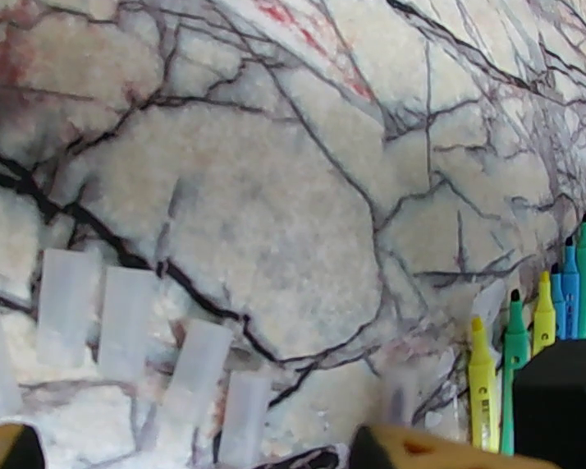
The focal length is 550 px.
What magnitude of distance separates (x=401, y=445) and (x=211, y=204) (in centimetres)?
12.6

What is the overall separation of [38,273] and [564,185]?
0.352 m

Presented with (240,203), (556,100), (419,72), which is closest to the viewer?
(240,203)

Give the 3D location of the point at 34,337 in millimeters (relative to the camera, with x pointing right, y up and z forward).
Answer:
(-79, -34, 155)

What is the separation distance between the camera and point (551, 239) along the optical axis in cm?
35.0

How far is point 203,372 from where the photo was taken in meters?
0.191

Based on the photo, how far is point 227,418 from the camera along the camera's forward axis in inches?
7.78

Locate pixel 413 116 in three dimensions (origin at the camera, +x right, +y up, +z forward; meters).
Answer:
(0.059, 0.056, 0.258)

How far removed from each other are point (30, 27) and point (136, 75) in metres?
0.040

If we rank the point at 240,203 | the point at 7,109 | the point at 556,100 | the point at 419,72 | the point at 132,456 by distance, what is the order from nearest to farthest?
1. the point at 7,109
2. the point at 132,456
3. the point at 240,203
4. the point at 419,72
5. the point at 556,100

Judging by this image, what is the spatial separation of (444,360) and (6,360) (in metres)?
0.211

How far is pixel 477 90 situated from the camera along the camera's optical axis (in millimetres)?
294

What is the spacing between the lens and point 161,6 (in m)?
0.180

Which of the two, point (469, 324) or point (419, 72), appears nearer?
point (419, 72)

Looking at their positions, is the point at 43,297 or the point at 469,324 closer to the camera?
the point at 43,297

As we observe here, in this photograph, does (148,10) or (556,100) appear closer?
(148,10)

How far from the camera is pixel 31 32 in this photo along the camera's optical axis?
152 millimetres

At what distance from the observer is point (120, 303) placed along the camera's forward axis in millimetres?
173

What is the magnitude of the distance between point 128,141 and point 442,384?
20.2cm

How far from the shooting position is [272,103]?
0.208 m

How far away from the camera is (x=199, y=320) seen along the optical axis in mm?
190

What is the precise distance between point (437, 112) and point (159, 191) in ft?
0.514

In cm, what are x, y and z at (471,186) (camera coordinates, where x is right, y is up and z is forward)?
(9.8, 2.4, 28.6)
